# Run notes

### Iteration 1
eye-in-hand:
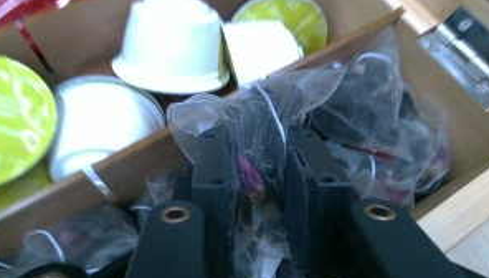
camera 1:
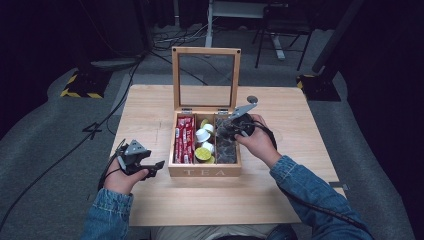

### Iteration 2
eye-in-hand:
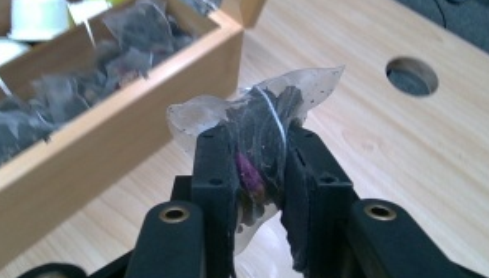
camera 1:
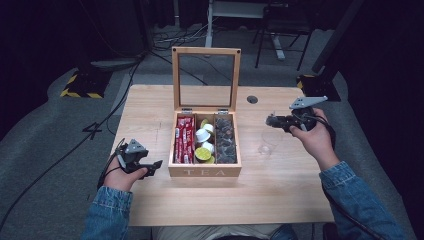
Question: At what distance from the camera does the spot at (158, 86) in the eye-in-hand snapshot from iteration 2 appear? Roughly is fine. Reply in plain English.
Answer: The spot at (158, 86) in the eye-in-hand snapshot from iteration 2 is at a depth of 22 centimeters.

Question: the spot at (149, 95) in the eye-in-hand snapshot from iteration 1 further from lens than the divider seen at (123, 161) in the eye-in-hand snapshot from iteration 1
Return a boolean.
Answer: True

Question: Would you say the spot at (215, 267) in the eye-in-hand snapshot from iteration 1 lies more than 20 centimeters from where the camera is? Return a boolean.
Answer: False

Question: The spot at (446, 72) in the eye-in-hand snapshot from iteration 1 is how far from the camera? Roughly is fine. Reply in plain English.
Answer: The estimated depth of the spot at (446, 72) in the eye-in-hand snapshot from iteration 1 from the camera is 15 centimeters.

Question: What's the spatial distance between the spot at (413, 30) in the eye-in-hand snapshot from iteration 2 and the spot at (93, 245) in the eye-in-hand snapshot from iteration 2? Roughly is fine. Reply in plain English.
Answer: The estimated distance from the spot at (93, 245) in the eye-in-hand snapshot from iteration 2 to the spot at (413, 30) in the eye-in-hand snapshot from iteration 2 is 36 centimeters.

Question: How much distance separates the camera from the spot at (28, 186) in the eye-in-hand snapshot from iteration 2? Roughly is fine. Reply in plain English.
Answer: The distance between the lens and the spot at (28, 186) in the eye-in-hand snapshot from iteration 2 is 19 centimeters.

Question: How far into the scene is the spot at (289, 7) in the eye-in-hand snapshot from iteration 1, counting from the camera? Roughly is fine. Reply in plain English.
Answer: The depth of the spot at (289, 7) in the eye-in-hand snapshot from iteration 1 is 17 centimeters.

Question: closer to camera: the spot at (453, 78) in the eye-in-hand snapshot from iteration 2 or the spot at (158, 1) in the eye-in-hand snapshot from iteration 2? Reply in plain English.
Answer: Between the spot at (453, 78) in the eye-in-hand snapshot from iteration 2 and the spot at (158, 1) in the eye-in-hand snapshot from iteration 2, the one more in the foreground is the spot at (158, 1) in the eye-in-hand snapshot from iteration 2.

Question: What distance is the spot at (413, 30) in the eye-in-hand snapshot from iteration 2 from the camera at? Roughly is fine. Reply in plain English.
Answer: The spot at (413, 30) in the eye-in-hand snapshot from iteration 2 is at a depth of 38 centimeters.

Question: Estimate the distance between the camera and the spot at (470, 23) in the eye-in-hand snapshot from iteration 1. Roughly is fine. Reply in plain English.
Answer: The range from the camera to the spot at (470, 23) in the eye-in-hand snapshot from iteration 1 is 15 centimeters.

